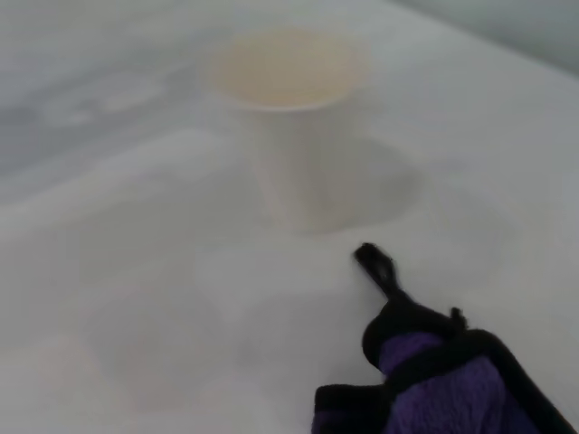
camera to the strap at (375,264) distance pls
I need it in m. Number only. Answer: 0.275
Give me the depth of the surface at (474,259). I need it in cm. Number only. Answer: 28.2
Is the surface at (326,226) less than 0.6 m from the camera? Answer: yep
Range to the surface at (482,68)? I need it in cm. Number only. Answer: 41.7
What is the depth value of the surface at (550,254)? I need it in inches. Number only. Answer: 11.1
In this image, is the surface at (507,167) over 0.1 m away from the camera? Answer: yep
